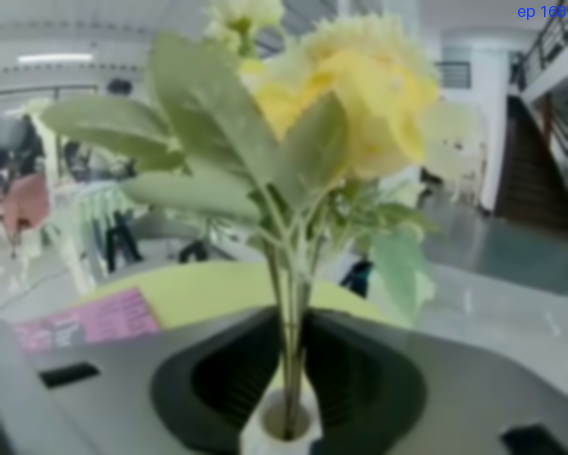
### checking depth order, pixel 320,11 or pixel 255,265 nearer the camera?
pixel 255,265

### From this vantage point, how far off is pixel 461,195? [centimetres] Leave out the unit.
283.8

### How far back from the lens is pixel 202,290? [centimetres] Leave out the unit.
40.4

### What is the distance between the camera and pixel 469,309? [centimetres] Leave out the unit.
111.5

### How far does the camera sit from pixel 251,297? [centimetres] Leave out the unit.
39.7

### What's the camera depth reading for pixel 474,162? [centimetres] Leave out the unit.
247.4

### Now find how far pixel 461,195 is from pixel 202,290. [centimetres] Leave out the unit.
400.7

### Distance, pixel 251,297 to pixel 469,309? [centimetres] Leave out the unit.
156.5

